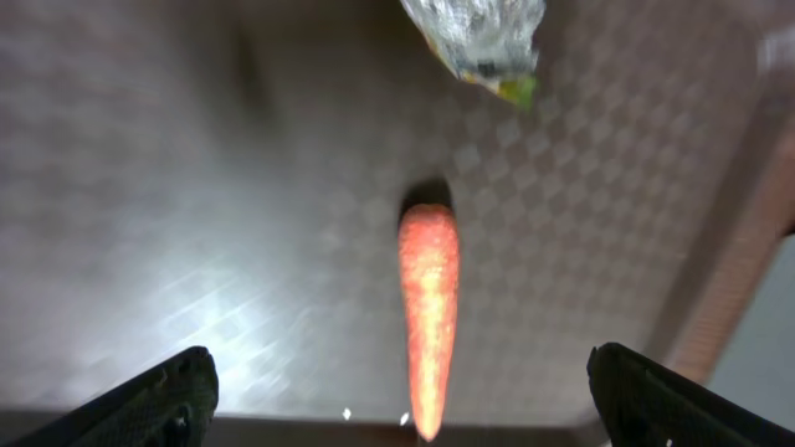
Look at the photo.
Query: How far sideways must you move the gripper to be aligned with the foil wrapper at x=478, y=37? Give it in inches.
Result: right 1.1 inches
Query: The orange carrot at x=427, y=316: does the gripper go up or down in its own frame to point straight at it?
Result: down
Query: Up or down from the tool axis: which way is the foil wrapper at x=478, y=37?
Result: up
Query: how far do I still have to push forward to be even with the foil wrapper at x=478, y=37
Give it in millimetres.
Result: 78 millimetres
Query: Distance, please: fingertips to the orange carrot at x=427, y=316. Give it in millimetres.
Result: 90 millimetres
